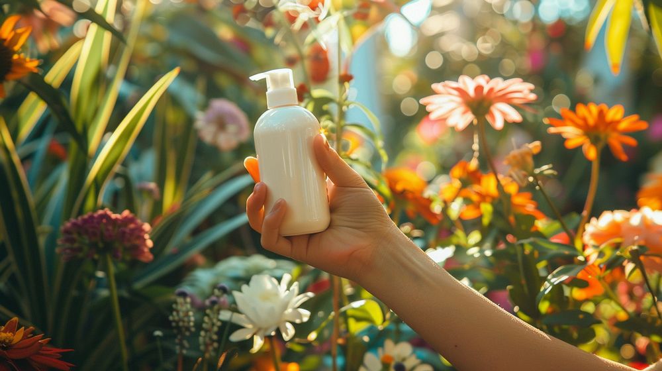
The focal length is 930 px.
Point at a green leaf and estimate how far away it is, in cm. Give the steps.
Position in the image: (124, 138)
Endpoints: (73, 209), (178, 67)
Size in the image = sqrt((178 - 73)^2 + (209 - 67)^2) = 177 px
Physical size ≈ 20.8 cm
Distance = focal length * physical size / size in the image = 930 * 20.8 / 177 = 109.3 cm
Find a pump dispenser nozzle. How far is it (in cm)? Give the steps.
Position in the image: (279, 87)
Endpoints: (267, 71), (291, 105)
Size in the image = sqrt((291 - 267)^2 + (105 - 71)^2) = 42 px
Physical size ≈ 4.0 cm
Distance = focal length * physical size / size in the image = 930 * 4.0 / 42 = 88.6 cm
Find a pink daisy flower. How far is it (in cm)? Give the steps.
Position in the image: (478, 100)
Endpoints: (423, 104), (537, 97)
Size in the image = sqrt((537 - 423)^2 + (104 - 97)^2) = 114 px
Physical size ≈ 12.9 cm
Distance = focal length * physical size / size in the image = 930 * 12.9 / 114 = 105.2 cm
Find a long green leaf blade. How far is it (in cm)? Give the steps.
Position in the image: (188, 250)
Endpoints: (134, 285), (245, 214)
Size in the image = sqrt((245 - 134)^2 + (285 - 214)^2) = 132 px
Physical size ≈ 17.1 cm
Distance = focal length * physical size / size in the image = 930 * 17.1 / 132 = 120.5 cm
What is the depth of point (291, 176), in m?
0.862
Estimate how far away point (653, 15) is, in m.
1.045
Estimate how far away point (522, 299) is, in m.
1.008
